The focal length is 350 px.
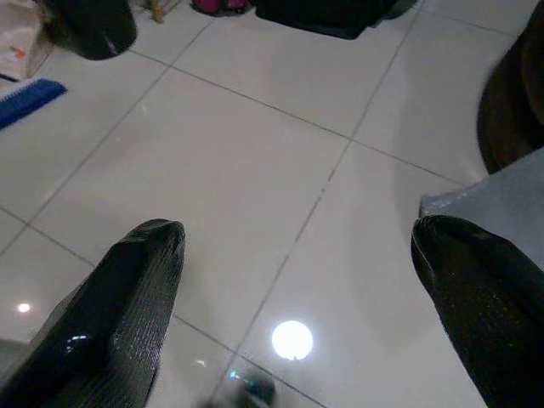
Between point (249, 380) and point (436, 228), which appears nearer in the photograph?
point (436, 228)

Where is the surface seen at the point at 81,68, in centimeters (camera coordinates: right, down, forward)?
(-56.1, -38.7, 100.8)

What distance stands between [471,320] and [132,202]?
841 mm

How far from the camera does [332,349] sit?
2.251 feet

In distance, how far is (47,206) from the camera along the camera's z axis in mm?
834

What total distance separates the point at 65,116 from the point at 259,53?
56.8 centimetres

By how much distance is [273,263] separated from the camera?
30.04 inches

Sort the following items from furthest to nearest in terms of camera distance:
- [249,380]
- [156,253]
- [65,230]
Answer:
[65,230], [249,380], [156,253]

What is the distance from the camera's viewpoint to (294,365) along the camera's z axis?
2.218 ft

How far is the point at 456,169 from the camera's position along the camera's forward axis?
0.841 m

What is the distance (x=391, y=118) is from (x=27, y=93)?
1.002 meters

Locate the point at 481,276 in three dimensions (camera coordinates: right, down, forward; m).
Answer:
(0.043, 0.016, 0.071)

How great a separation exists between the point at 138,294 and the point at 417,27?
1.209 m

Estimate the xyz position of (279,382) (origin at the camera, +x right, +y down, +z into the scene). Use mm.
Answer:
(13, 352, 664)

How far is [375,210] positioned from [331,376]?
37.0 cm

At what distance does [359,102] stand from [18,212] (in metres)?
0.902

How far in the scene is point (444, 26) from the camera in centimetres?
104.0

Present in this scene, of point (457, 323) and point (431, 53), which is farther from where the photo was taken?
point (431, 53)

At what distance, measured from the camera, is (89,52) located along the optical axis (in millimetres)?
1007

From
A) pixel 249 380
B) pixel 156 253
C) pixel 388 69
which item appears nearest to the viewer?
pixel 156 253

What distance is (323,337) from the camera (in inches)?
27.45

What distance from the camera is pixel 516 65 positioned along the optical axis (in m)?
0.774

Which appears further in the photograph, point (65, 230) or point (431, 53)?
point (431, 53)
